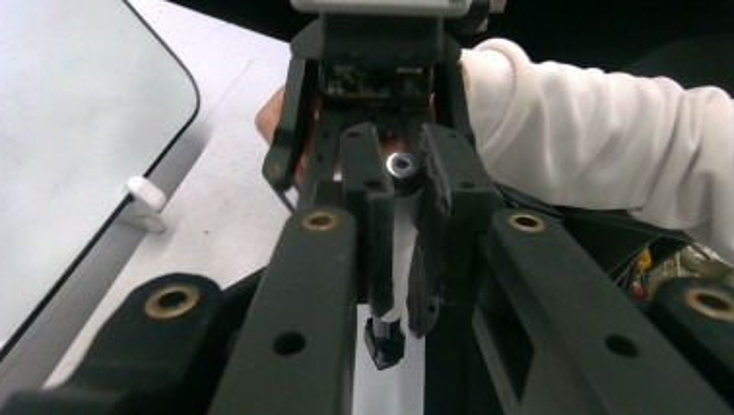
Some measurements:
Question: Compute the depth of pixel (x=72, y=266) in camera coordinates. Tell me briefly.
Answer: Close to 20.2 cm.

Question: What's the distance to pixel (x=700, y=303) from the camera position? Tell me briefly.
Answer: Its depth is about 6.2 cm.

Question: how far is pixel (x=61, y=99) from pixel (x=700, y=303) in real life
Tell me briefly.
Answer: About 27.5 cm, straight-line.

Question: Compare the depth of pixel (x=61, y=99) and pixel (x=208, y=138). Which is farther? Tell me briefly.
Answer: The more distant is pixel (x=208, y=138).

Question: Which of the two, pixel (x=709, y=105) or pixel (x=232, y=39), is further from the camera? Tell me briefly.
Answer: pixel (x=232, y=39)

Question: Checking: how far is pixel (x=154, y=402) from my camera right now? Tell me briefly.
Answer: It's roughly 4.9 cm from the lens.

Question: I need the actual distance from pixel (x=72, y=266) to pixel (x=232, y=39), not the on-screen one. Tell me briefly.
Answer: Roughly 33.3 cm.

